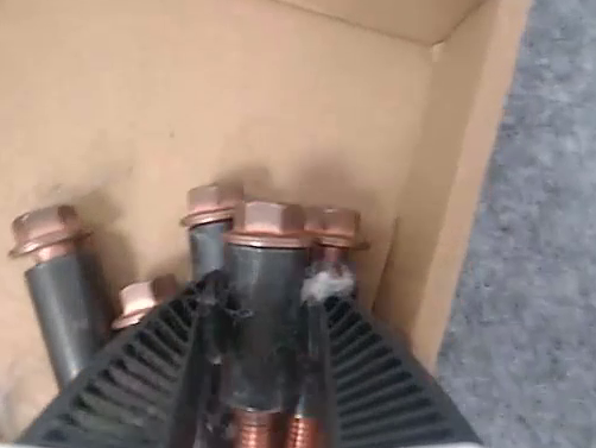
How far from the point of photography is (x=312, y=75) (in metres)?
0.15

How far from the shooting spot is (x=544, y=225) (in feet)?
0.49

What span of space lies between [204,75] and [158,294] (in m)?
0.07

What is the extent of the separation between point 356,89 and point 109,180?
75 mm

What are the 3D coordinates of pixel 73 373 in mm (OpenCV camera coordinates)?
(-54, 36, 130)

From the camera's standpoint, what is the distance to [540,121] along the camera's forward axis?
155mm

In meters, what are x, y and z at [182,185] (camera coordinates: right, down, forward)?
(-0.033, -0.011, 0.151)

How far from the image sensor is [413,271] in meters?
0.12

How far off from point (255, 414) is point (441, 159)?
0.229 ft

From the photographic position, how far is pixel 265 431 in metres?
0.12

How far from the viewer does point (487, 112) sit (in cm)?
11.3

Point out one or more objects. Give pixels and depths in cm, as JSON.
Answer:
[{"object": "sleeved bolt", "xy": [262, 240], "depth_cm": 11.3}]

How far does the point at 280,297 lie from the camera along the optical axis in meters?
0.12

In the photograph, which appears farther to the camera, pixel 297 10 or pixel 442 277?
pixel 297 10

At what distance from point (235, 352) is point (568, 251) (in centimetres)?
9.7

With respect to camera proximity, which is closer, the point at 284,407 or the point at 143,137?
the point at 284,407

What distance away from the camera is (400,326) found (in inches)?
4.60
